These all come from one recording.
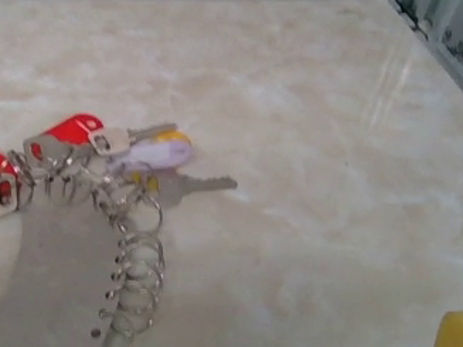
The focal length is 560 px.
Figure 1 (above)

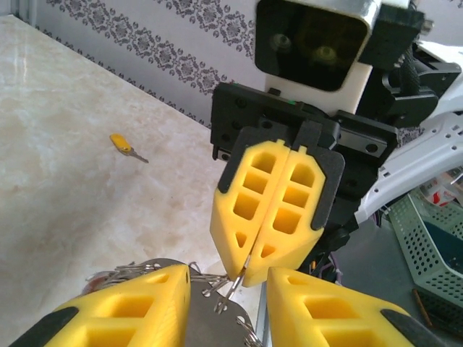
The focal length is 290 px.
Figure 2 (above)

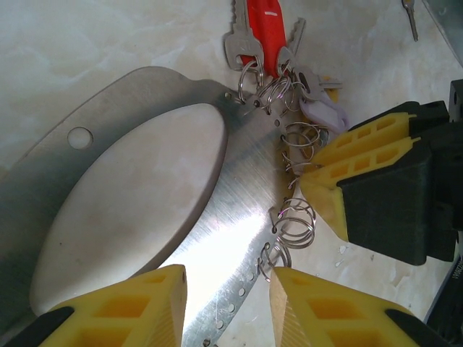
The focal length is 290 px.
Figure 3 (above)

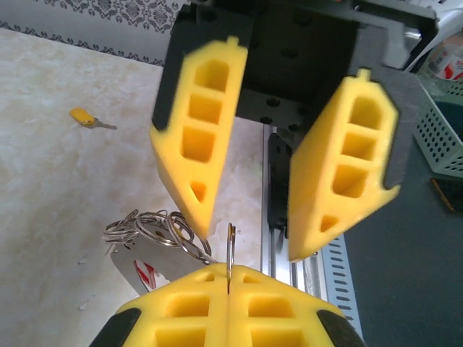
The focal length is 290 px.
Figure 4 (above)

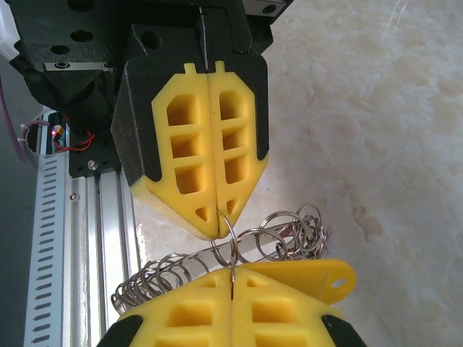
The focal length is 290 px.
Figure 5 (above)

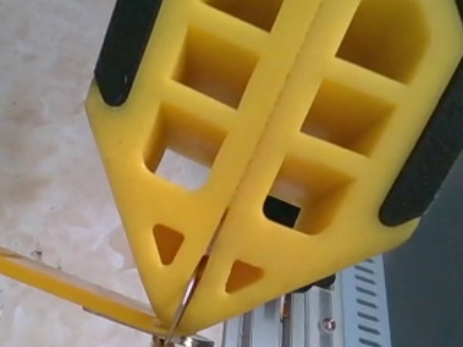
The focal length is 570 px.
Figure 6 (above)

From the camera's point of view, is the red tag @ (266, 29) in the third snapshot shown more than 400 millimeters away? nope
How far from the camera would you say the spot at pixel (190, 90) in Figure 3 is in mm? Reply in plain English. 141 millimeters or so.
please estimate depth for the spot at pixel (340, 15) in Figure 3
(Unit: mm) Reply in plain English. Around 215 millimeters.
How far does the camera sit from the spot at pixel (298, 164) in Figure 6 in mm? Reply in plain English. The depth is 83 millimeters.
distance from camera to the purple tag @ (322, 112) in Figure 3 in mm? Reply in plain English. Depth: 192 millimeters.
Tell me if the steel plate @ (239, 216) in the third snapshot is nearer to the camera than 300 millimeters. yep
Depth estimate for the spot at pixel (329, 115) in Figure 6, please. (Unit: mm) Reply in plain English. The spot at pixel (329, 115) in Figure 6 sits about 86 millimeters away.
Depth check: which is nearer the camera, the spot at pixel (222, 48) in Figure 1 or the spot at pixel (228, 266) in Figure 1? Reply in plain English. Should be the spot at pixel (228, 266) in Figure 1.
